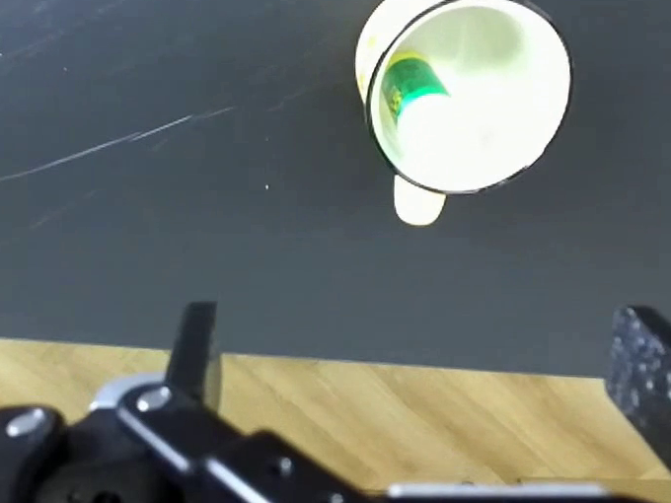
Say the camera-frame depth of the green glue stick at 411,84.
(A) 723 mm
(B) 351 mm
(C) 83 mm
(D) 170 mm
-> B
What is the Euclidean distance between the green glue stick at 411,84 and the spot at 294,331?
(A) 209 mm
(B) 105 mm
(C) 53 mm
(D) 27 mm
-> A
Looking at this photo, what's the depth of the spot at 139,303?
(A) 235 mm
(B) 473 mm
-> B
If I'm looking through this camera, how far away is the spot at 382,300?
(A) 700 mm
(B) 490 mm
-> B
